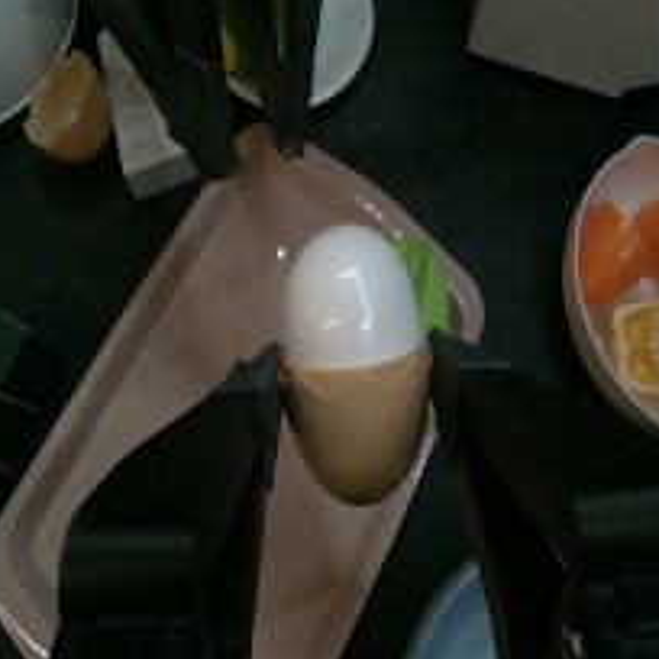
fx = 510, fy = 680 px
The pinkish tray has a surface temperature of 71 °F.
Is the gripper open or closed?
Closed around an object.
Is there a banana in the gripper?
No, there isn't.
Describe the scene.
A black gripper holds a toy-like egg with a white top and a brown, jagged-edged shell over a pinkish tray on a dark surface. An empty brown shell piece lies at the upper left, near a pale block. A bowl with orange and yellow pieces is on the right, and parts of other dishes show at the edges.
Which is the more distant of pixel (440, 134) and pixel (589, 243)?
pixel (440, 134)
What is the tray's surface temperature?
The tray's surface temperature is 71 °F.
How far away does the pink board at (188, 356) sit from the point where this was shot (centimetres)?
24.4 centimetres
